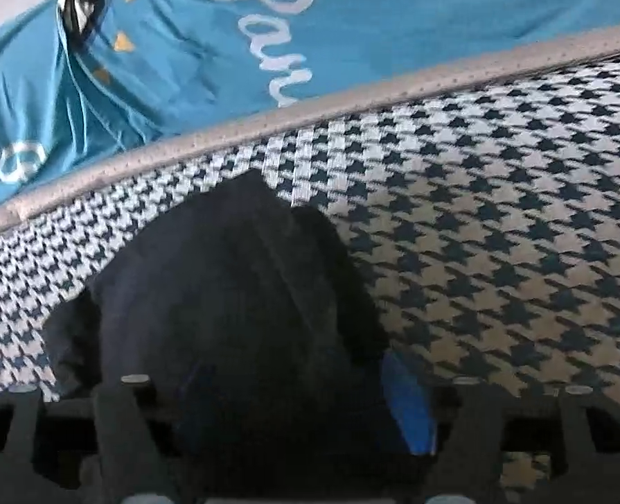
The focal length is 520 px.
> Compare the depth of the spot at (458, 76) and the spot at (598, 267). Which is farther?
the spot at (458, 76)
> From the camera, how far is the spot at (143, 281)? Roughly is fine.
0.26 metres
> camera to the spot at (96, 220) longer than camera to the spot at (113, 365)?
yep
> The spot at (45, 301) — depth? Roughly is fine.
0.35 metres
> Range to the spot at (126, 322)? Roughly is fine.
0.26 metres
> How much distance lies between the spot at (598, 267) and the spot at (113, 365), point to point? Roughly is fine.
0.26 metres
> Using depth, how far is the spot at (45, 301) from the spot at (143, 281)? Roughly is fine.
0.15 metres
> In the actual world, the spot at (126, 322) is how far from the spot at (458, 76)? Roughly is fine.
0.29 metres
